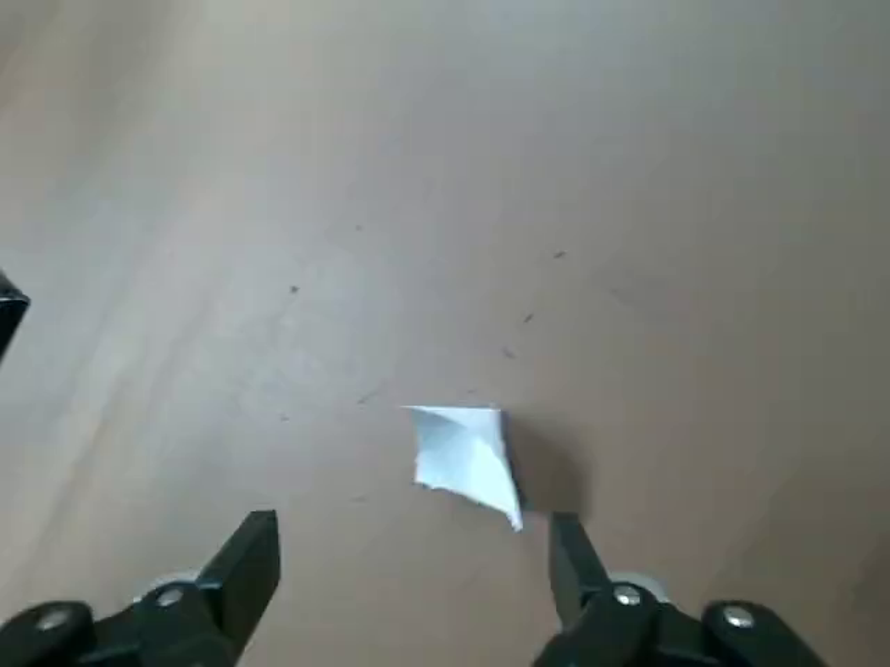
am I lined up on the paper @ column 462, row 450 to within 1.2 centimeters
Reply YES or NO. NO
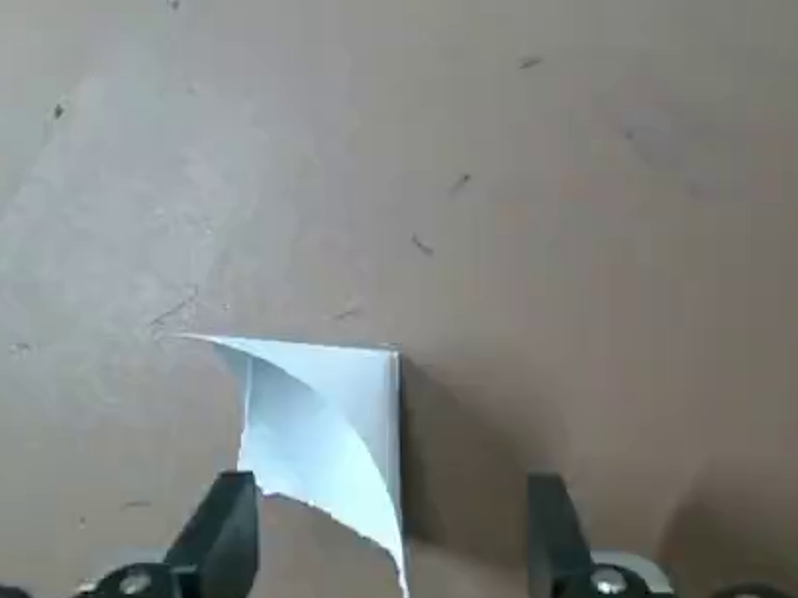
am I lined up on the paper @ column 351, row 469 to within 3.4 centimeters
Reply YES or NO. YES
